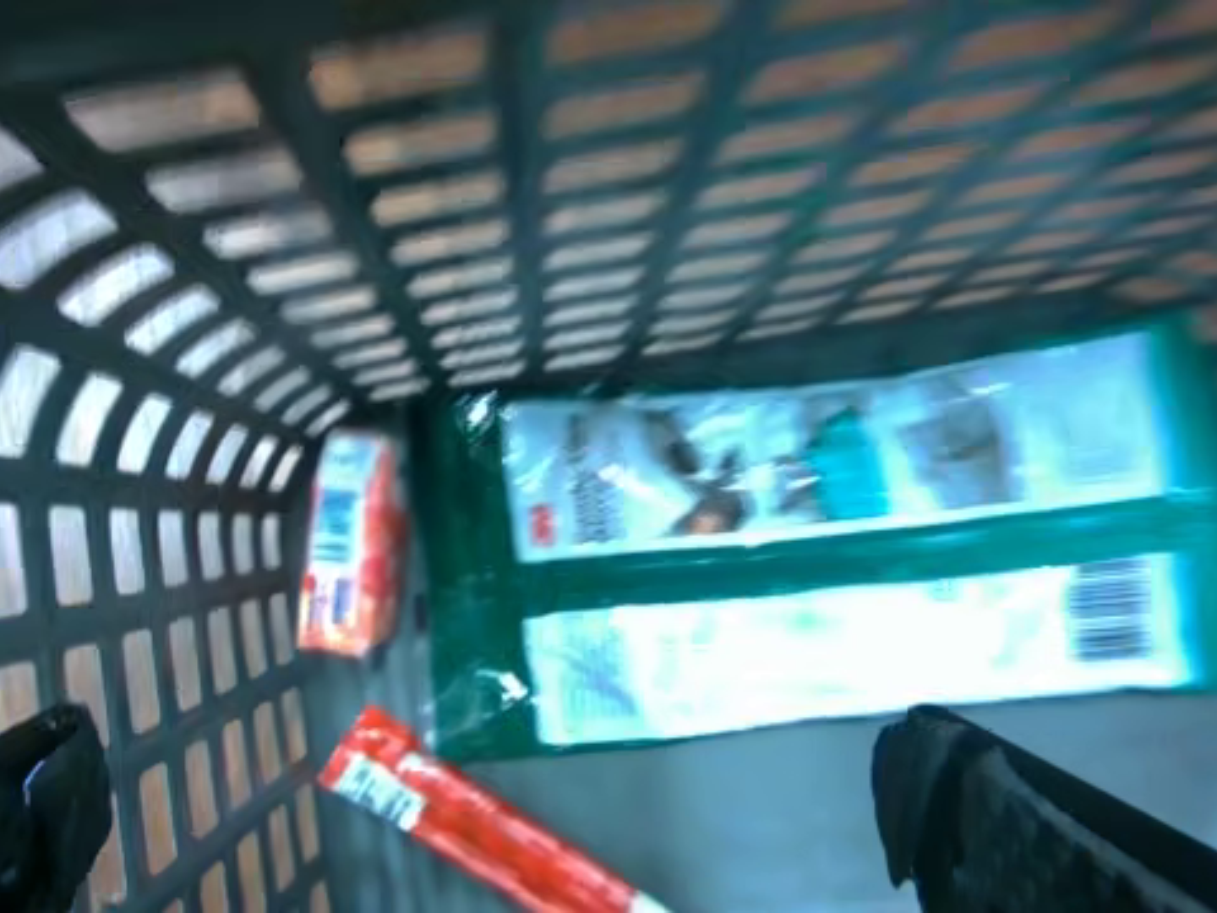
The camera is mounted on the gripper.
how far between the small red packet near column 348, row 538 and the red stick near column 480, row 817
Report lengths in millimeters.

123 mm

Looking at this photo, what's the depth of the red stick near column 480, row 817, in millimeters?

310 mm

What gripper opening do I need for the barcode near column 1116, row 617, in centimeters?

3 cm

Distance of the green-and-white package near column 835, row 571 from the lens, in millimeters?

313 mm

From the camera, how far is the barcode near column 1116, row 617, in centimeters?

31 cm

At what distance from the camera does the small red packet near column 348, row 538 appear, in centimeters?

27 cm

